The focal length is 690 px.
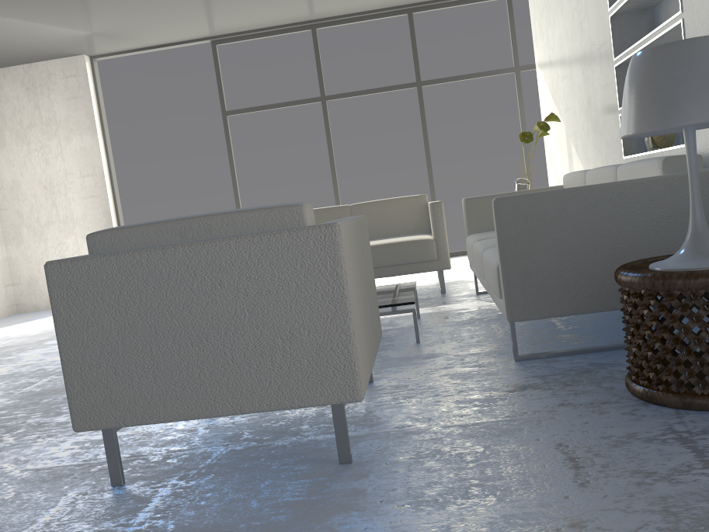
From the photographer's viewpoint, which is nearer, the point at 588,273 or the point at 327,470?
the point at 327,470

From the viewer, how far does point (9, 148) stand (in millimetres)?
7090

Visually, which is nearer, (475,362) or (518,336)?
(475,362)

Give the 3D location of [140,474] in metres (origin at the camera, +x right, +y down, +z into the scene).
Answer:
(-0.57, 0.55, 1.83)

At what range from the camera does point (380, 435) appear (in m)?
1.88

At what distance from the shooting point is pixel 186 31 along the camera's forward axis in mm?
6598

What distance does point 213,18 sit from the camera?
6.30 meters

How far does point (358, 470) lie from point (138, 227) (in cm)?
81

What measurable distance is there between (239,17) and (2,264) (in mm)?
3509

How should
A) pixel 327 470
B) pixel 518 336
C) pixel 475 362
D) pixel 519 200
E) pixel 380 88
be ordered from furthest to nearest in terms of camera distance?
pixel 380 88
pixel 518 336
pixel 475 362
pixel 519 200
pixel 327 470

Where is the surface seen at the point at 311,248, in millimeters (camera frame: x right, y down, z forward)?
(-101, -42, 1639)

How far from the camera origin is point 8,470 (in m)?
2.03

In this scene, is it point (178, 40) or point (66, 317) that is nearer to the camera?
point (66, 317)

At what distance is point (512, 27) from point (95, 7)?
3.78 metres

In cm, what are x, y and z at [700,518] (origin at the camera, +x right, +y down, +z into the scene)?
(61, 45, 120)

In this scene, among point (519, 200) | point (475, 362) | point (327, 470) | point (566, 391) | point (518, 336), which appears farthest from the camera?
point (518, 336)

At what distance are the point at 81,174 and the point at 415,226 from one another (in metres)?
3.87

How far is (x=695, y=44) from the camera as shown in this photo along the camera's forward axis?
1.70 m

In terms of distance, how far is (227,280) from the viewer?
1.67m

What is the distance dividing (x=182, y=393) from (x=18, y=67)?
650 centimetres

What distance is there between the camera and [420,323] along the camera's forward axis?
3484mm

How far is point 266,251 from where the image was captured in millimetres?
1650

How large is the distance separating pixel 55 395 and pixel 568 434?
2218 mm
